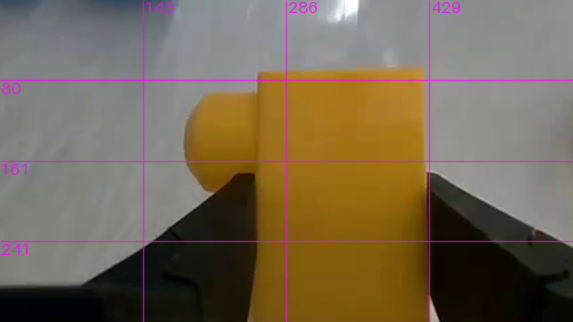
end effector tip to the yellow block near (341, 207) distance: 13 mm
